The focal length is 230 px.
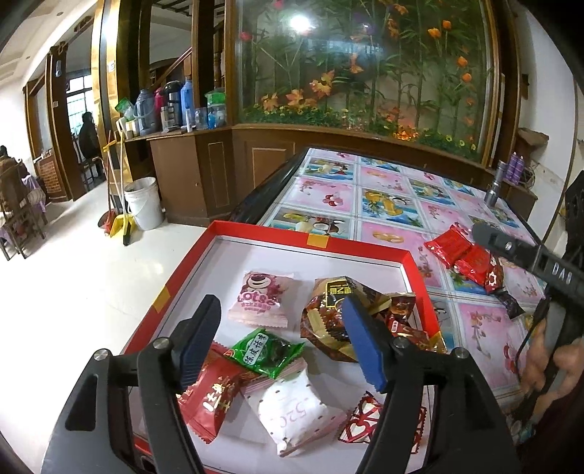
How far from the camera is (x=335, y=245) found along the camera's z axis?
0.275 m

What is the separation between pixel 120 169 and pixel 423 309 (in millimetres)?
2018

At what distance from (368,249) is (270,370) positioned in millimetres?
191

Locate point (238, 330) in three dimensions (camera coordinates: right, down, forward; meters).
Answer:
(-0.038, 0.083, 0.189)

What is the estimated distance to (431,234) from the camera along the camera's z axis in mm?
337

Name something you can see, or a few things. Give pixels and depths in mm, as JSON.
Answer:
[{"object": "red packet", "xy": [214, 396], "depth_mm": 116}, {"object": "red-rimmed white tray", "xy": [365, 249], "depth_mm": 270}, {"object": "white bucket", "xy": [144, 202], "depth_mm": 1525}, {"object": "green packet", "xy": [268, 352], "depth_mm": 152}, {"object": "white packet", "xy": [292, 412], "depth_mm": 116}, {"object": "wooden cabinet", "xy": [197, 171], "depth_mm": 1395}]

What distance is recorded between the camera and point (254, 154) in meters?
1.406

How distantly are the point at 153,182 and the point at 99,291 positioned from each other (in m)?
0.926

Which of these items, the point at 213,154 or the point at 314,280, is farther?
the point at 213,154

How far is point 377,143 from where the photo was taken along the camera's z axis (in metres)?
1.182

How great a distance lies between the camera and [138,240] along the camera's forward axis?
1547 millimetres

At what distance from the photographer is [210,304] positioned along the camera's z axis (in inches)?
3.96

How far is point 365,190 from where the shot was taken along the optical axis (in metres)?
0.468

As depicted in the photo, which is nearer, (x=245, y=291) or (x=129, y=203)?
(x=245, y=291)

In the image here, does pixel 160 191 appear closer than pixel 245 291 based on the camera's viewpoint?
No

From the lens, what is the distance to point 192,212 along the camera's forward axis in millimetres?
1605

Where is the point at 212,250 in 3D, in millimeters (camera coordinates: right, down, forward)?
(-85, 14, 273)

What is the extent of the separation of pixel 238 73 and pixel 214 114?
1.071 ft
